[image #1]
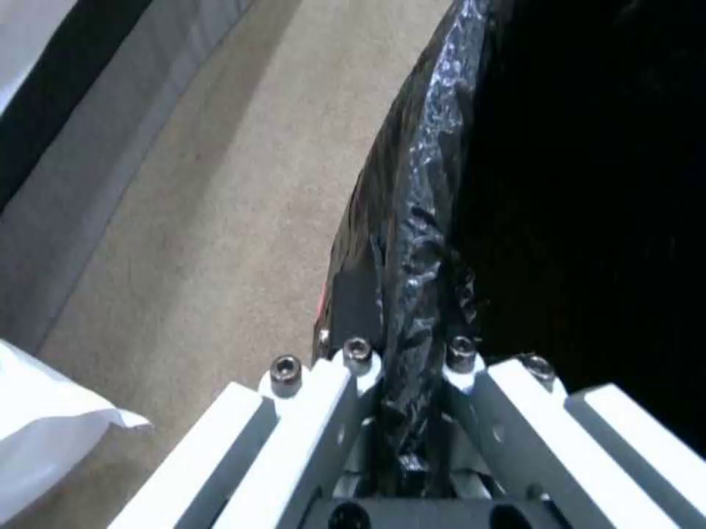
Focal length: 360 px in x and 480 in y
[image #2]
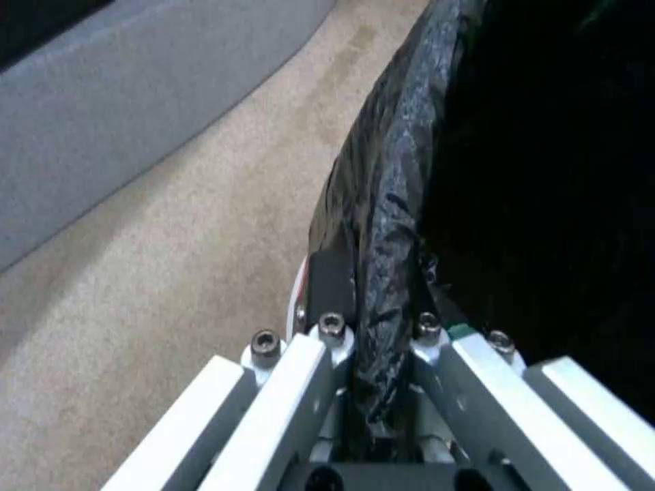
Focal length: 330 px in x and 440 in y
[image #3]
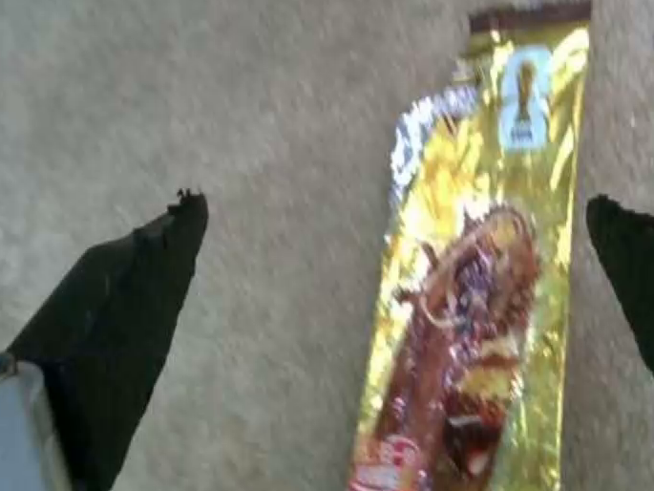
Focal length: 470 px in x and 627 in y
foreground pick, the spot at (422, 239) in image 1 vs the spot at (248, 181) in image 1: the spot at (422, 239) in image 1
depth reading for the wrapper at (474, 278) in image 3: 6.9 in
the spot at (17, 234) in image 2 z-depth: 16.4 in
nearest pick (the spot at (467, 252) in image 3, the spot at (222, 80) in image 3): the spot at (467, 252) in image 3
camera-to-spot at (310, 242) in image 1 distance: 21.1 in
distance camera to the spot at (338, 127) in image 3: 8.2 in
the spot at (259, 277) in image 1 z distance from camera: 20.4 in
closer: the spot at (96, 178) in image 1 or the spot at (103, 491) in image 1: the spot at (103, 491) in image 1
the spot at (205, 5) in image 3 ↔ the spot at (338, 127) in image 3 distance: 3.4 in
